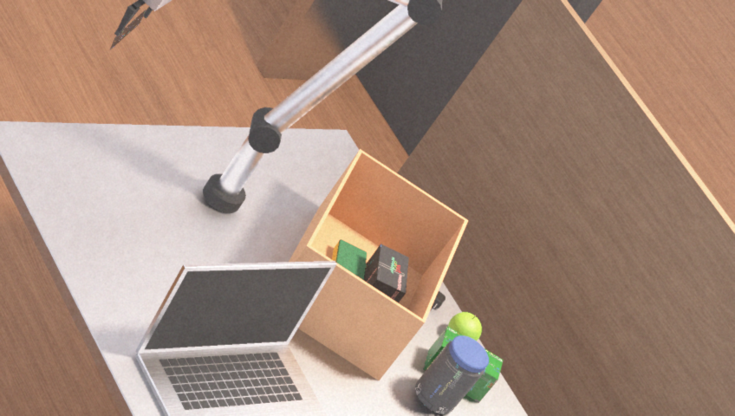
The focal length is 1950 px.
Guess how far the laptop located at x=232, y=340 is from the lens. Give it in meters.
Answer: Around 3.51 m.
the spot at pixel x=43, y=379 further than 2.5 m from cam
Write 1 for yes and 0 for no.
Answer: 1
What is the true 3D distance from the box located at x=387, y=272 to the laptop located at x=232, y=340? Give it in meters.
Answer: Around 0.43 m.
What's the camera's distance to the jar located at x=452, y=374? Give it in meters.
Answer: Around 3.65 m.
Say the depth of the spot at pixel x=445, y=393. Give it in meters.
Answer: Around 3.67 m.
